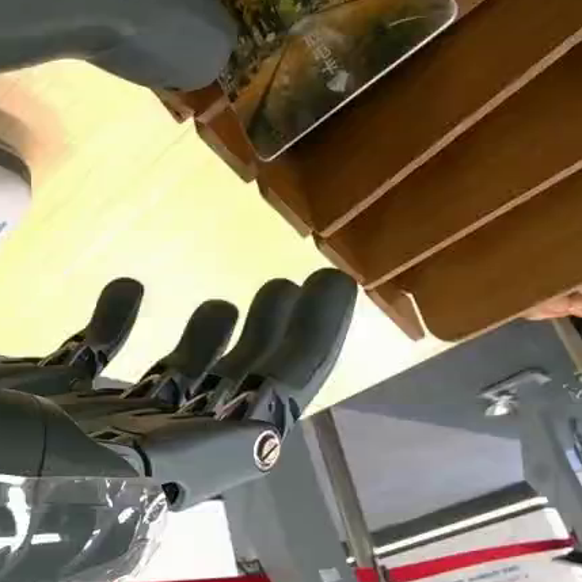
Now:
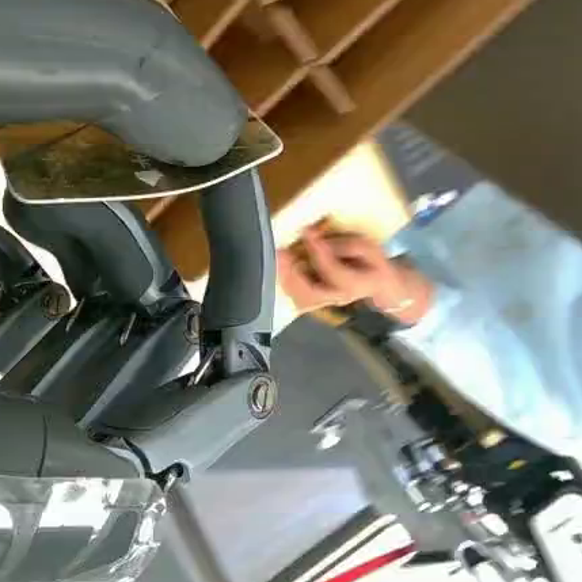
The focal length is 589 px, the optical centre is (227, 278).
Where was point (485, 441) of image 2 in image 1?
out of view
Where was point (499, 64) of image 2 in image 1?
out of view
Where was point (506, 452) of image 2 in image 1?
out of view
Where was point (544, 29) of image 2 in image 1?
out of view
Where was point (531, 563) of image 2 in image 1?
out of view
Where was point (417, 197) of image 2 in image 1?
out of view
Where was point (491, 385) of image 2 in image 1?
out of view
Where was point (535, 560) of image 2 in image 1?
out of view
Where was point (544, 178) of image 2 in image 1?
out of view
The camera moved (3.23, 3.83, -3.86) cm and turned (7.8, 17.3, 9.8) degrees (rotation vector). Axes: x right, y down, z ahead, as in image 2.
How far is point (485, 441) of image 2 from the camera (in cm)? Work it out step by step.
In image 1: out of view, so can't triangulate
Depth ≈ 205.3 cm
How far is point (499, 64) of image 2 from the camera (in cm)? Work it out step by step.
In image 1: out of view, so can't triangulate
Depth ≈ 26.9 cm
